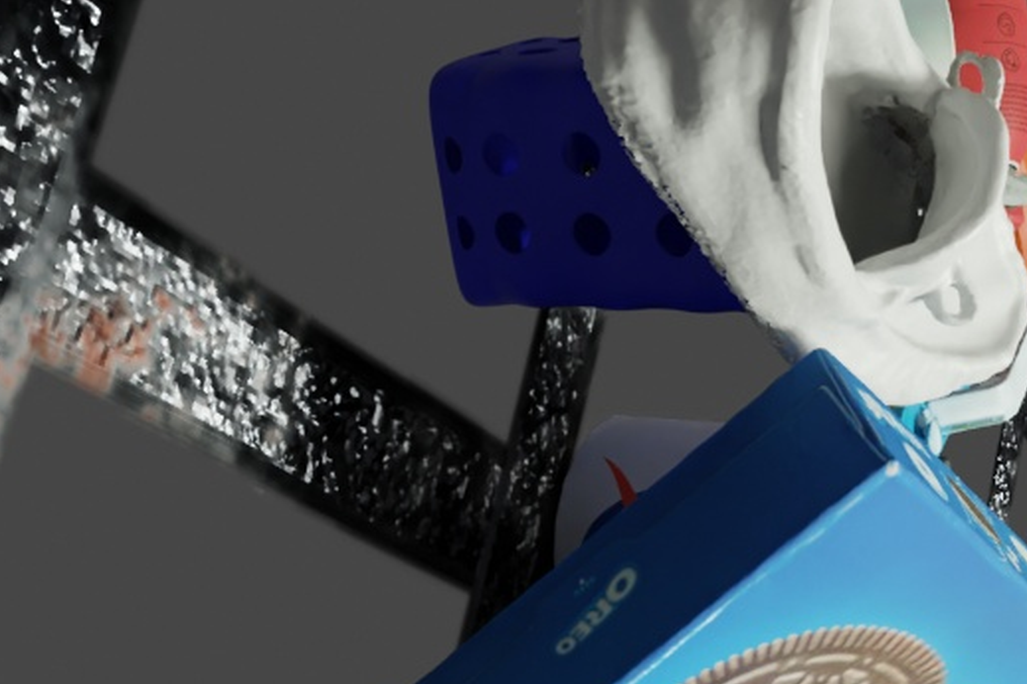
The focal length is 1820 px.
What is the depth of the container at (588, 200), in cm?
58.6
